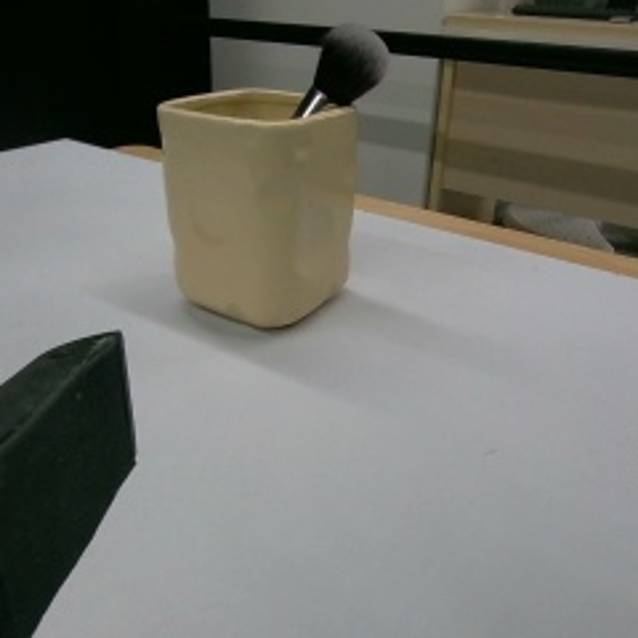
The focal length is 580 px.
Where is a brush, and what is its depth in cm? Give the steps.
Pixel: (354, 49)
Opposite edges: (318, 68), (370, 88)
Size in pixels = √((370 − 318)² + (88 − 68)²) = 56 px
True size ≈ 2.8 cm
Distance = focal length × true size ÷ size in pixels = 580 × 2.8 ÷ 56 = 29.0 cm
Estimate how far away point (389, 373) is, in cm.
28.5
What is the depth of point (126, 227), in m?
0.443
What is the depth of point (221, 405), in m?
0.259
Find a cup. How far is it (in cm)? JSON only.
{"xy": [259, 166], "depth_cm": 26.3}
